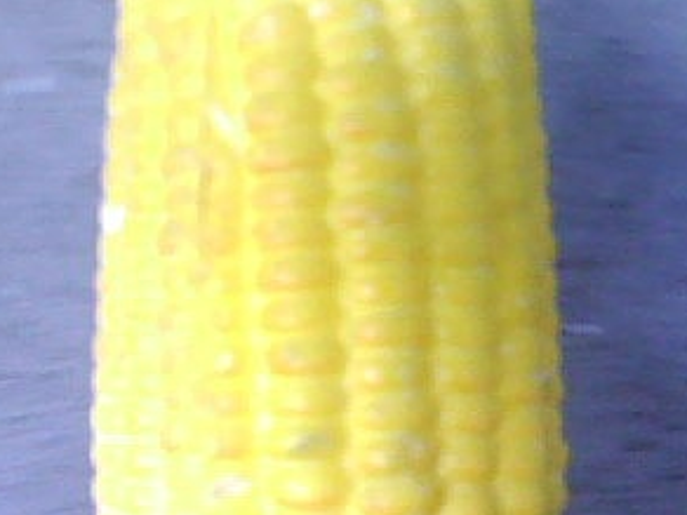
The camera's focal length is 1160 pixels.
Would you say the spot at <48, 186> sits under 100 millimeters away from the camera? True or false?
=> False
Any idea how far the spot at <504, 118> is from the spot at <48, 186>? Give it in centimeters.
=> 15.0 centimeters
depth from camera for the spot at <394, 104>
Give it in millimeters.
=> 104 millimeters
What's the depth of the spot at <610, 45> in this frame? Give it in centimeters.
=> 24.1 centimeters
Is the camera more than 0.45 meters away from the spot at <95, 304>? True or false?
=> False
